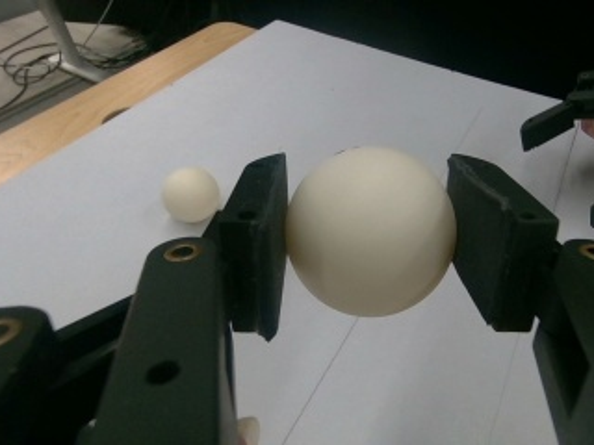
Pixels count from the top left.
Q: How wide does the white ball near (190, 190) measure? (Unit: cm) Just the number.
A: 3.7
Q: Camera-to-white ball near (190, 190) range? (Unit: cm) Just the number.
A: 27.6
